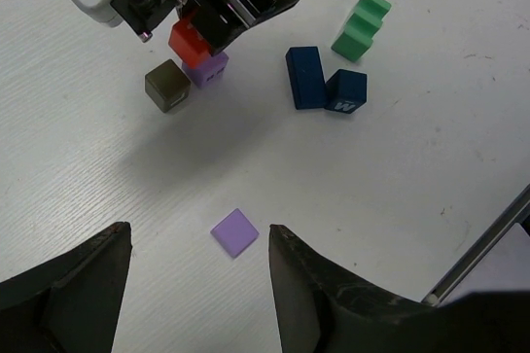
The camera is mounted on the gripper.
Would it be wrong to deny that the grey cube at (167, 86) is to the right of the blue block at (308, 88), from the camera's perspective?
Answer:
no
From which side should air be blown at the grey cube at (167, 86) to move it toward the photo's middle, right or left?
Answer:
left
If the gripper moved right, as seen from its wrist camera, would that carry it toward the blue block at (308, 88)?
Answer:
yes
